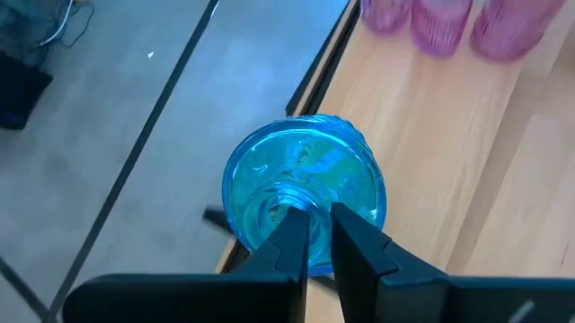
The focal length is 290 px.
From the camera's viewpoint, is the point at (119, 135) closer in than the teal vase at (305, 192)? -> No
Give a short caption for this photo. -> Gripper at a blue glass vessel
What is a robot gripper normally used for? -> It is used to grasp and move objects.
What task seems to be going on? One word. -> Grasping
